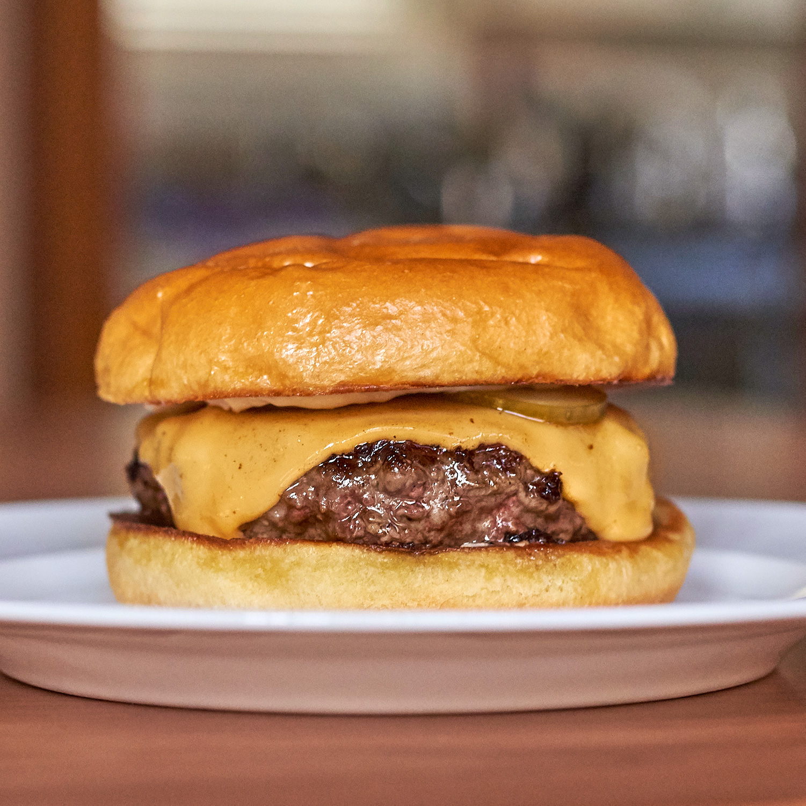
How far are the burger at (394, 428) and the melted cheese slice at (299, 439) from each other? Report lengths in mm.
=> About 18 mm.
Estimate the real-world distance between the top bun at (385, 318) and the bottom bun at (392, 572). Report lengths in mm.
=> Roughly 46 mm.
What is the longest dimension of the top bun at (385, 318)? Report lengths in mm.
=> Around 103 mm, longest side.
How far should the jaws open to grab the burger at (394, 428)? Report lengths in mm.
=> That'd be about 99 mm.
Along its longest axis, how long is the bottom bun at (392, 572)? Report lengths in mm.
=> around 106 mm
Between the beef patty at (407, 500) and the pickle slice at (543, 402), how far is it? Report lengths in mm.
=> I get 33 mm.
